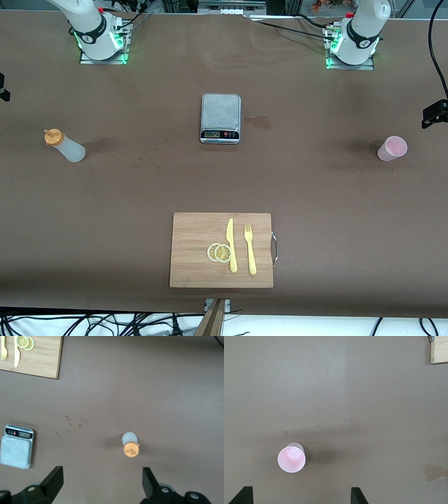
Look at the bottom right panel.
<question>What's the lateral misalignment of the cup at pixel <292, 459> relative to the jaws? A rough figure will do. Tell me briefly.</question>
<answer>Estimate: 0.06 m left.</answer>
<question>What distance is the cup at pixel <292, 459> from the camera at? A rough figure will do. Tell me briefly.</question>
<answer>About 0.53 m from the camera.</answer>
